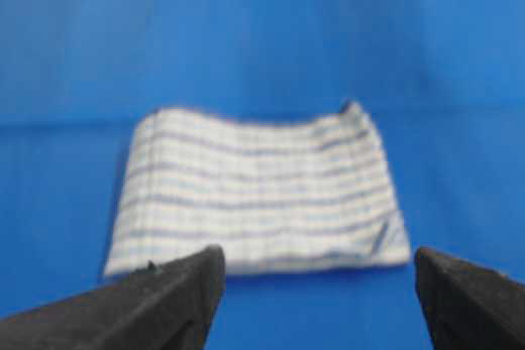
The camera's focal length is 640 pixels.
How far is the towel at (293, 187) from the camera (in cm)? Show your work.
Physical size ≈ 17.8 cm
Opposite edges: (122, 193), (392, 185)
Size in pixels = √((392 − 122)² + (193 − 185)²) = 270 px
Distance from the camera = focal length × physical size ÷ size in pixels = 640 × 17.8 ÷ 270 = 42.2 cm
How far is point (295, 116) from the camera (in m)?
0.475
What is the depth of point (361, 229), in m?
0.401
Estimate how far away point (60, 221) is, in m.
0.404
